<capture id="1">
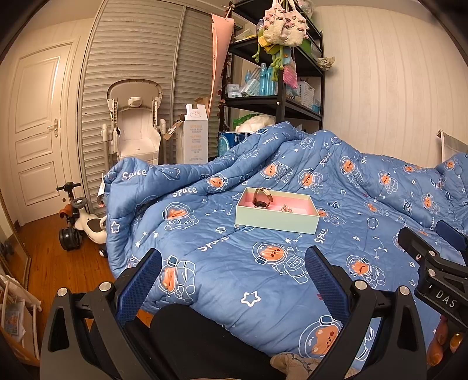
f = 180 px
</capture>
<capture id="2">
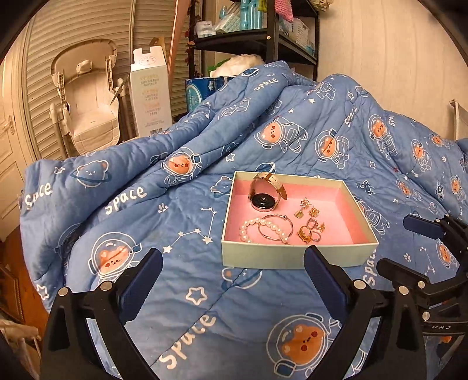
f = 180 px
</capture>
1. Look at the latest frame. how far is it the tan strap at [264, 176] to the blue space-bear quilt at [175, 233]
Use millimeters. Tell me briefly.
About 153 millimetres, straight-line.
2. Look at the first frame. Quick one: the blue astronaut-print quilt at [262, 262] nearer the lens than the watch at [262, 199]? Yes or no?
Yes
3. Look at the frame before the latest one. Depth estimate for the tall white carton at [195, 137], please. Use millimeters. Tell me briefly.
Maybe 767 millimetres.
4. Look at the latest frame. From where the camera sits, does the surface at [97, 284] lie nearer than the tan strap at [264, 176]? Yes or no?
Yes
